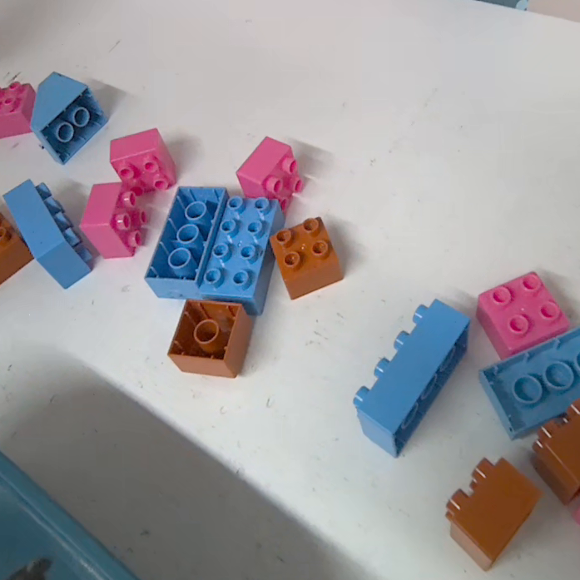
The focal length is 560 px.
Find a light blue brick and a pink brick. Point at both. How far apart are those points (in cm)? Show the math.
Light blue brick: at (577, 366), depth: about 26.0 cm
Pink brick: at (521, 314), depth: about 27.0 cm
Offset in the image plane: about 3.1 cm
Depth offset = 27.0 - 26.0 = 1.0 cm
Distance = sqrt(offset in the image plane^2 + depth offset^2) = sqrt(3.1^2 + 1.0^2) = 3.3 cm
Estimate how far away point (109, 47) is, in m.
0.477
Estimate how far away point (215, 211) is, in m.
0.345
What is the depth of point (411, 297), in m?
0.306
